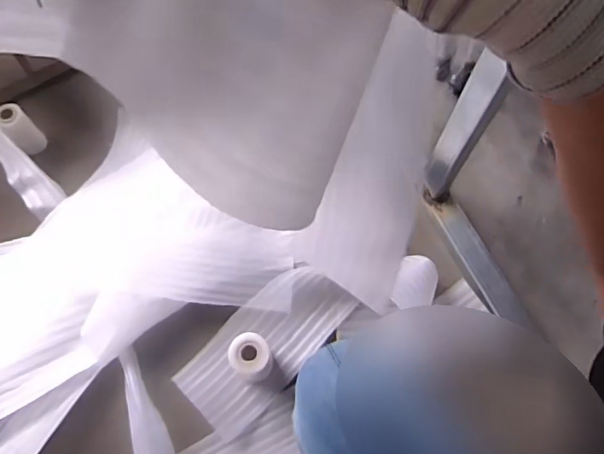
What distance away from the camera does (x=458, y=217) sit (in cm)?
91.3

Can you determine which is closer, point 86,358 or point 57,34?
point 57,34

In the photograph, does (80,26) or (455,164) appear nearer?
(80,26)

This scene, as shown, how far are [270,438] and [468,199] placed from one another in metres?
0.54

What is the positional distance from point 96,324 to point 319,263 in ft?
1.34

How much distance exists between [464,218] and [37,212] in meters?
0.77

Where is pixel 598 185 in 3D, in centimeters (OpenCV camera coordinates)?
(14.1, -2.0, 23.8)

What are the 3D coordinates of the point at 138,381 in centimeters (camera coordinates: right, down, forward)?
(-25.9, 24.6, 79.6)

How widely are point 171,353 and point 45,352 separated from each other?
200 millimetres

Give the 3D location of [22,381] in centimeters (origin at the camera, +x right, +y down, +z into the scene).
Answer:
(-42.7, 23.7, 76.7)

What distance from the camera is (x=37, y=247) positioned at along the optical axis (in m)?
0.88

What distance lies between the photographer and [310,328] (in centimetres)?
85.4

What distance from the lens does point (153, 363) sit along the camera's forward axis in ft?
2.67

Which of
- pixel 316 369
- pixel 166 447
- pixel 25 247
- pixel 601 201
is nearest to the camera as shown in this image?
pixel 601 201

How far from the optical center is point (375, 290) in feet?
1.73

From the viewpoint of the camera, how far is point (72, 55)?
0.26 meters

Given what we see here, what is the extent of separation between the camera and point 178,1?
21.6 cm

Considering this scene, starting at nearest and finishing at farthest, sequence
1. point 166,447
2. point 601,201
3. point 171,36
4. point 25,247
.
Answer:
point 171,36, point 601,201, point 166,447, point 25,247

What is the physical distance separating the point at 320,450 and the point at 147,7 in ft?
1.39

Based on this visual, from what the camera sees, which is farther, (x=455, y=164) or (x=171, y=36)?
(x=455, y=164)

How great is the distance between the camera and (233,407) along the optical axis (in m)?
0.79

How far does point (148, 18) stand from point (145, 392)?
68.5 centimetres

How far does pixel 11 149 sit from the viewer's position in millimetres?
939
